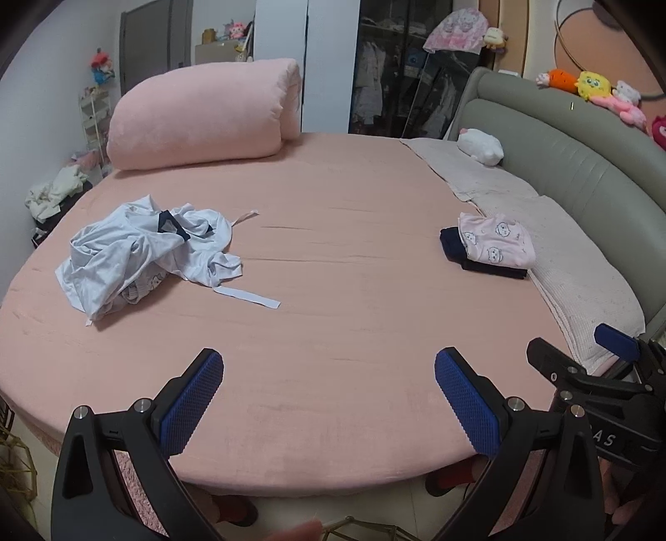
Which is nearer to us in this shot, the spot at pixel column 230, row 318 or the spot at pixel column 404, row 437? spot at pixel column 404, row 437
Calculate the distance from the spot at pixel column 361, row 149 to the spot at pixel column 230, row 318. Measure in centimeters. 100.0
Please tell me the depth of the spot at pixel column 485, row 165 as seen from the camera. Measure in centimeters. 99.7
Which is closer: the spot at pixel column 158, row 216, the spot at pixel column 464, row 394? spot at pixel column 464, row 394
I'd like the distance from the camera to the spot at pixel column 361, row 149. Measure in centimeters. 107.3
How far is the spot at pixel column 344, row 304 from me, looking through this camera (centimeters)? 42.9
